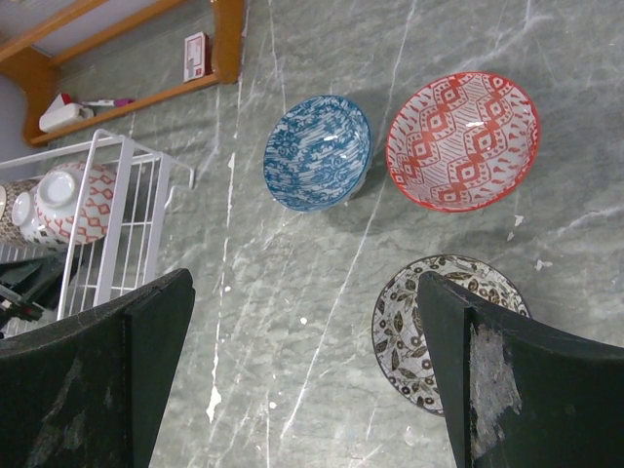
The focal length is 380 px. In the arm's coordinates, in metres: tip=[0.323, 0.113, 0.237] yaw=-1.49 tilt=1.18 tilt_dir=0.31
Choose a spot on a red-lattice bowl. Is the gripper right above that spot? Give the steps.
Red-lattice bowl: pixel (462, 145)
Spot straight below the gripper: (439, 303)
Gap right in the picture: about 0.033 m
Gap up in the picture: about 0.141 m
Picture right, in the arm's axes = (cos(yaw), sin(yaw)) = (cos(-1.49), sin(-1.49)) = (0.081, -0.997)
Picture up, in the arm's axes = (-sin(yaw), cos(yaw)) = (0.997, 0.081)
Move = gap right * picture right + gap up * picture up = 0.033 * (0.081, -0.997) + 0.141 * (0.997, 0.081) = (0.143, -0.021) m
New position = tip + move = (0.323, 0.113) + (0.143, -0.021) = (0.466, 0.092) m
Distance to move = sqrt(0.143^2 + (-0.021)^2) = 0.145 m
Lined up (within 0.02 m)? 0.145 >= 0.02, so no
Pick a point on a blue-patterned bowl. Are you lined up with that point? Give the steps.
Blue-patterned bowl: pixel (319, 146)
Spot straight below the gripper: (439, 303)
Gap right in the picture: about -0.113 m
Gap up in the picture: about 0.171 m
Picture right, in the arm's axes = (cos(yaw), sin(yaw)) = (cos(-1.49), sin(-1.49)) = (0.081, -0.997)
Picture up, in the arm's axes = (-sin(yaw), cos(yaw)) = (0.997, 0.081)
Move = gap right * picture right + gap up * picture up = -0.113 * (0.081, -0.997) + 0.171 * (0.997, 0.081) = (0.161, 0.127) m
New position = tip + move = (0.323, 0.113) + (0.161, 0.127) = (0.484, 0.240) m
Distance to move = sqrt(0.161^2 + 0.127^2) = 0.205 m
Lined up (within 0.02 m)? 0.205 >= 0.02, so no
